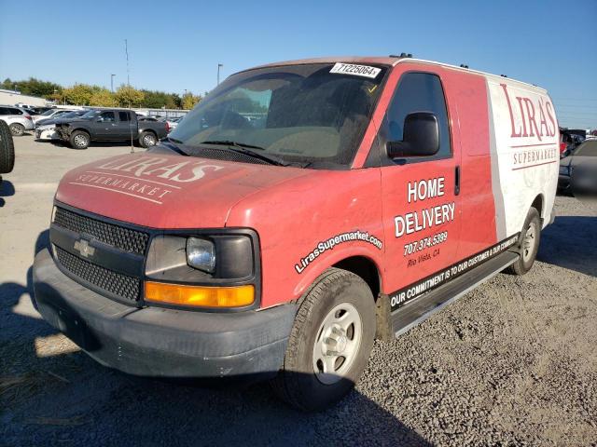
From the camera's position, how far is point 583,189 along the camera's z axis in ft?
19.4

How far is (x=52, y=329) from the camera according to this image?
11.4 ft

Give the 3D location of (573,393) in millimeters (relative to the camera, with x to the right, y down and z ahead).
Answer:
(1862, 1154, 2928)

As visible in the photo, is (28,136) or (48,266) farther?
(28,136)

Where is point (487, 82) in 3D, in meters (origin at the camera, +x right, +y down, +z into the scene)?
(1.79, -1.34, 4.10)

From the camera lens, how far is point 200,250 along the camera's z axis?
2133 mm

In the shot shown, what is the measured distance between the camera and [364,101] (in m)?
2.83

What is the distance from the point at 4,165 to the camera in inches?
280

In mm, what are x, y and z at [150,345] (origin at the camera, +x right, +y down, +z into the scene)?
(-690, 572, 2016)

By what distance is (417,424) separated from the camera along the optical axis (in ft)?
8.45

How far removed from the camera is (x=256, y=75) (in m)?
3.60

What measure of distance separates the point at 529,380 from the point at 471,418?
0.73 meters

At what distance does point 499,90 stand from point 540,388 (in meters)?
2.80

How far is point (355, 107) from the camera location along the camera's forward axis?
2812mm

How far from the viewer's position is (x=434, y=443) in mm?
2426

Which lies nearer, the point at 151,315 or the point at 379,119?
the point at 151,315

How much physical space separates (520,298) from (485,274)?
34.0 inches

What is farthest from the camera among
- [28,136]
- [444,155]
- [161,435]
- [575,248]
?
[28,136]

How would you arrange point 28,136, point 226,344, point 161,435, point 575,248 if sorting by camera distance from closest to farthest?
point 226,344 → point 161,435 → point 575,248 → point 28,136

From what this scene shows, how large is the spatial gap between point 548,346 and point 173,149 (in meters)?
3.41

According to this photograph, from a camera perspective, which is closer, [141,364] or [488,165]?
[141,364]

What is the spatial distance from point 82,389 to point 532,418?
9.26 feet

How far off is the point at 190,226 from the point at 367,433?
5.11ft
